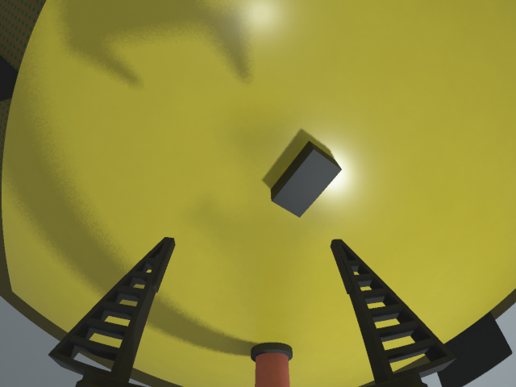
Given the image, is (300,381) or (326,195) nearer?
(326,195)

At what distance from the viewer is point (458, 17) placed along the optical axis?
0.158 m

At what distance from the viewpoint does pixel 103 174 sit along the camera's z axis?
0.853 ft

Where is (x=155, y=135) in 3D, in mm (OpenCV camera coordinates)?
(-106, -60, 238)

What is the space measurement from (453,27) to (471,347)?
7.778 ft

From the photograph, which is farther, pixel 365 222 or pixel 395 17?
pixel 365 222

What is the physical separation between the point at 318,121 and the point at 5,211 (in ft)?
1.830

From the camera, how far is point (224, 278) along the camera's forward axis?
340 mm

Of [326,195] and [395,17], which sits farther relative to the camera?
[326,195]

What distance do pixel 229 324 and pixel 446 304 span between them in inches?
18.74

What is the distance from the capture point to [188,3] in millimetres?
173

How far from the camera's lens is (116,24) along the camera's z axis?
0.177 metres

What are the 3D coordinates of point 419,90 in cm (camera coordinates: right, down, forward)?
(16.9, -10.8, 20.6)

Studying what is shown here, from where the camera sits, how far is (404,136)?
232 millimetres

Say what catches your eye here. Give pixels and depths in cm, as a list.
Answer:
- block (304, 180): 23.3 cm

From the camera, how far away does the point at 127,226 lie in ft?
0.976

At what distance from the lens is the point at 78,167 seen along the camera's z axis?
0.838 feet

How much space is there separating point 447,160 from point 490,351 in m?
2.217
